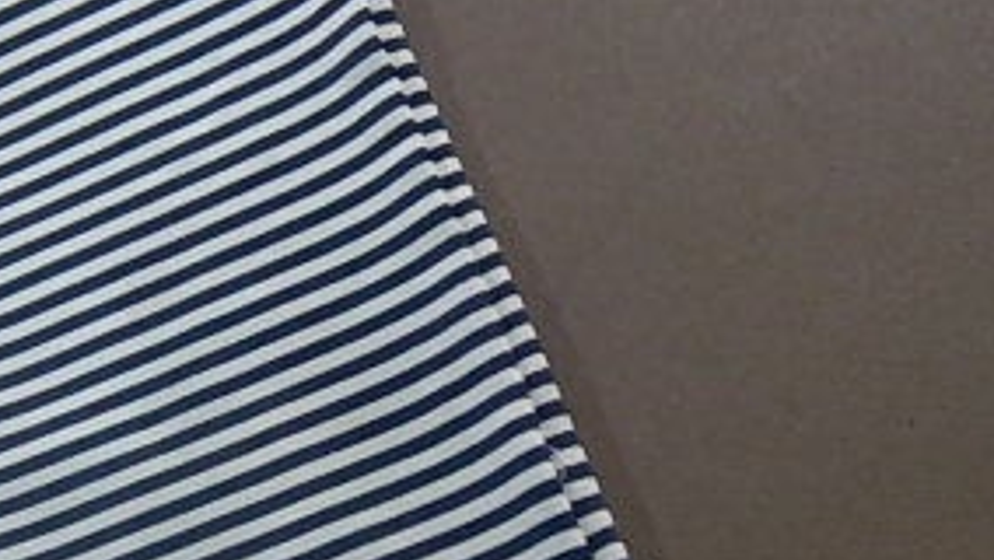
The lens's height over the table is 28.2 cm.
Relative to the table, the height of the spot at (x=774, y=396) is 0.0 cm.
